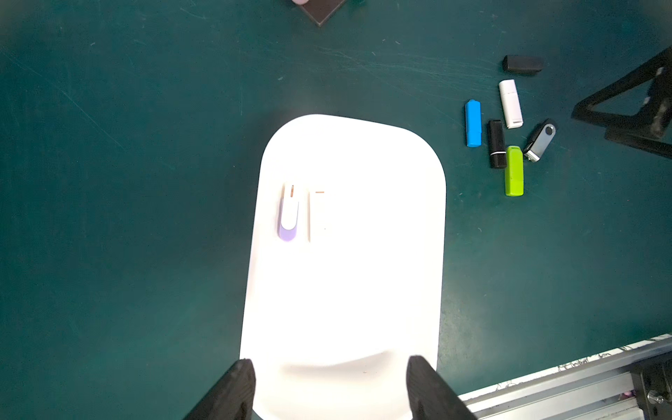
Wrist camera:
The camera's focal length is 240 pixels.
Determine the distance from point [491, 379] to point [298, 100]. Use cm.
roughly 37.8 centimeters

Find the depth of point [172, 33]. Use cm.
roughly 25.0 centimeters

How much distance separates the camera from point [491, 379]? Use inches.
roughly 10.9 inches

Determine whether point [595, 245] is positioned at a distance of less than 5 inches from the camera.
no

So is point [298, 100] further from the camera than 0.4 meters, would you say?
no

